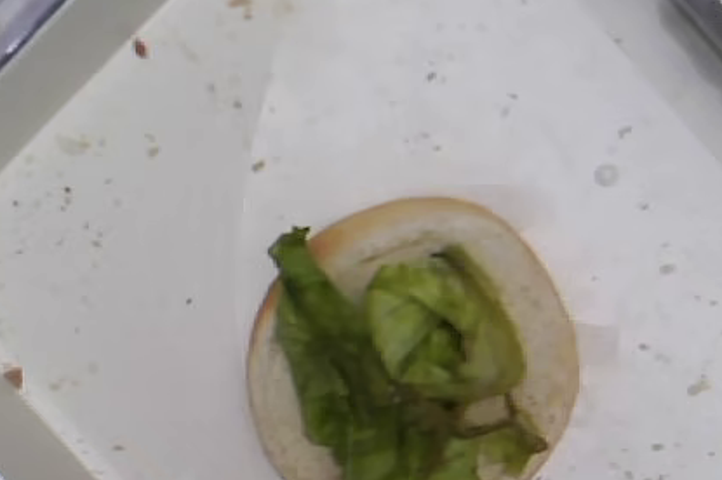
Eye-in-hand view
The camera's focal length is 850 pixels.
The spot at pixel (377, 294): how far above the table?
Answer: 2.1 cm
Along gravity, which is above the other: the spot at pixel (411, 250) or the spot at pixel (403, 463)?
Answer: the spot at pixel (403, 463)
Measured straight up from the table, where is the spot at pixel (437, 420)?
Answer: 1.9 cm
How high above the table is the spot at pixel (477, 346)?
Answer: 1.7 cm
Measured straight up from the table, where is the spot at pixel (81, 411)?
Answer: 0.0 cm
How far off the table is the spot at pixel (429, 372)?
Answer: 2.0 cm
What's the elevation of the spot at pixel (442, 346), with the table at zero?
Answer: 1.7 cm
